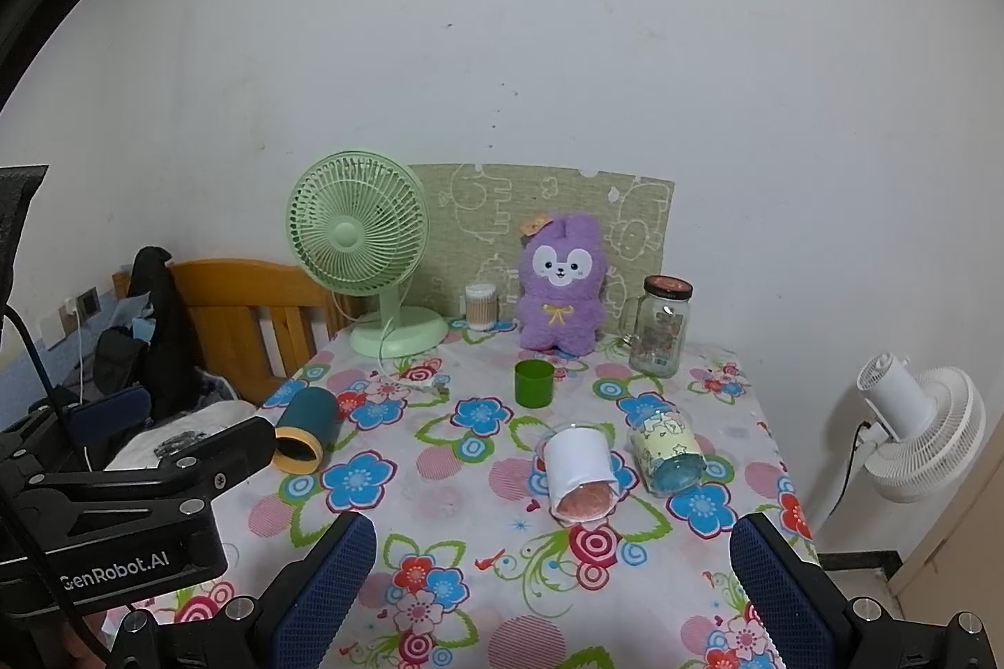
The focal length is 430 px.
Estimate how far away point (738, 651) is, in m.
0.28
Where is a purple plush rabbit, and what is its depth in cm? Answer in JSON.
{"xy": [560, 309], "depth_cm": 64.9}
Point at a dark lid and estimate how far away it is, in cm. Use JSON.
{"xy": [668, 288], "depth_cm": 57.6}
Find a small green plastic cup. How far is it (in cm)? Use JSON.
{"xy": [533, 373], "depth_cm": 57.4}
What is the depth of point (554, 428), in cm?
52.4
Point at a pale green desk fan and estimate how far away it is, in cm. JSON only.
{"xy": [359, 206], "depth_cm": 48.7}
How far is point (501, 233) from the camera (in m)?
0.70
